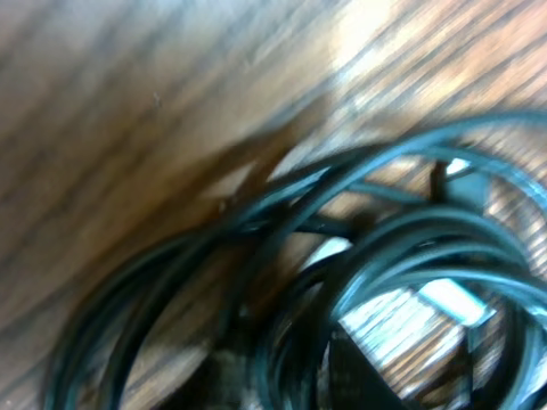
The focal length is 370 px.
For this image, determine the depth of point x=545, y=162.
0.101 m

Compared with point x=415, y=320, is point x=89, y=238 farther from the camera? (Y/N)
N

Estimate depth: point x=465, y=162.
0.094 m

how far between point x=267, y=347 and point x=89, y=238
0.050 m

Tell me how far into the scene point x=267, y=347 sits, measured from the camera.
0.096 m

